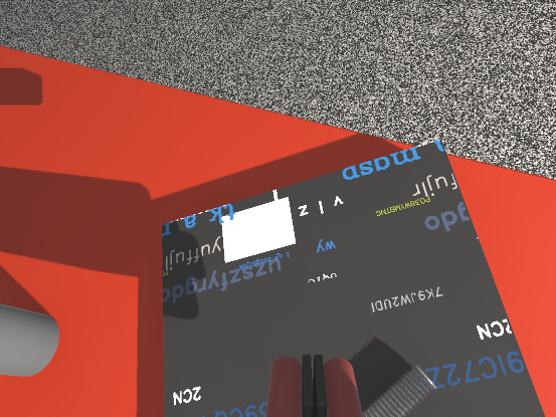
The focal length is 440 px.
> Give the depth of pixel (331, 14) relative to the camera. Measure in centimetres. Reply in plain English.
That's 159.1 centimeters.
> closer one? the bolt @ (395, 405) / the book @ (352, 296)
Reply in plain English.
The bolt sits closer.
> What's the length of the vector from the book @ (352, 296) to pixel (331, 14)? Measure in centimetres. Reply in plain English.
I'd say 157.1 centimeters.
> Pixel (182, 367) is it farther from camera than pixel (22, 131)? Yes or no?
no
